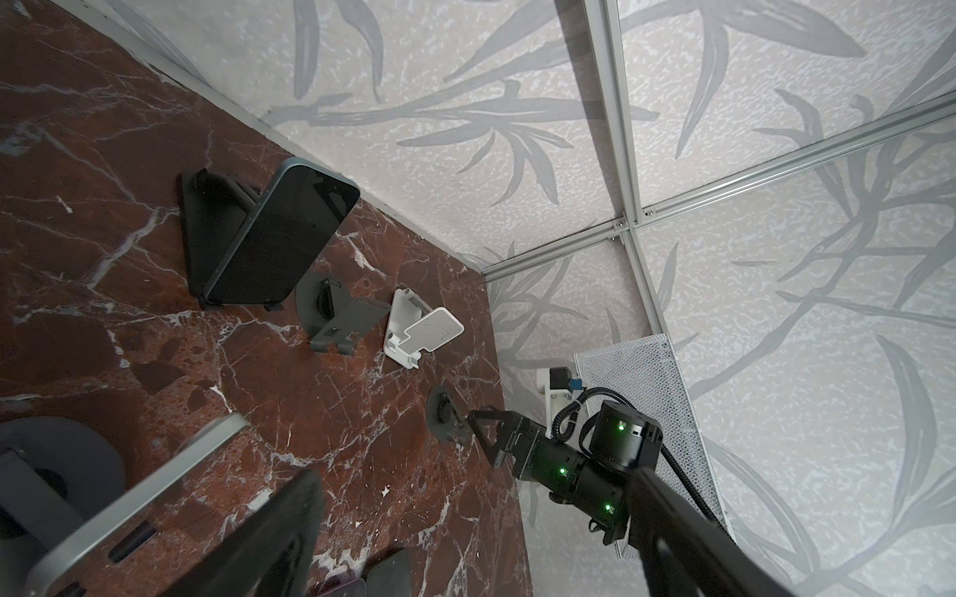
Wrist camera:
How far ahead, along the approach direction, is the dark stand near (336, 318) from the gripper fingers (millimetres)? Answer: ~257 millimetres.
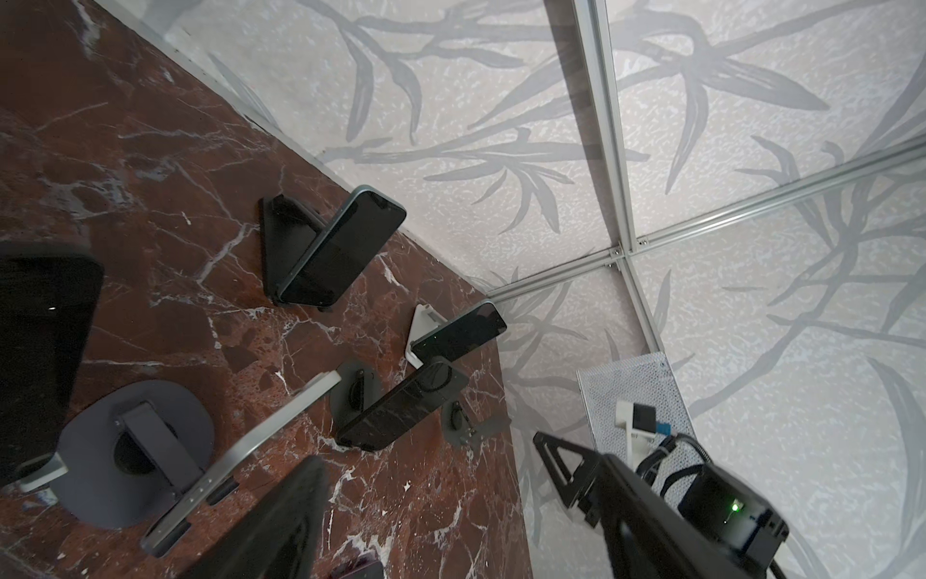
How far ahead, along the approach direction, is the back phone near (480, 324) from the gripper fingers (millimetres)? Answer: ~364 millimetres.
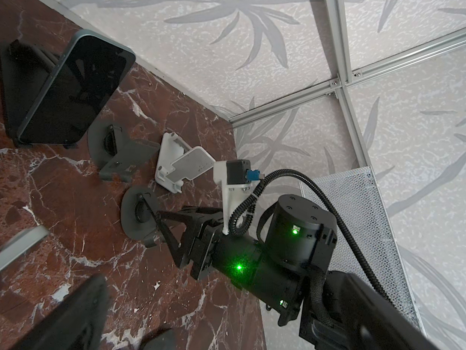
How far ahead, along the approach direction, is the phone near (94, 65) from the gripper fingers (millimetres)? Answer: ~209 millimetres.
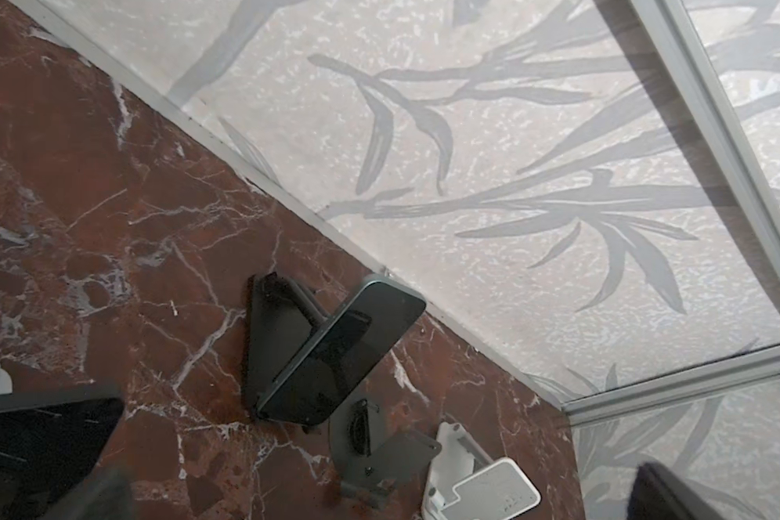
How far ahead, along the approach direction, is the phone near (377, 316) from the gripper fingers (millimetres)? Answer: ~260 millimetres.
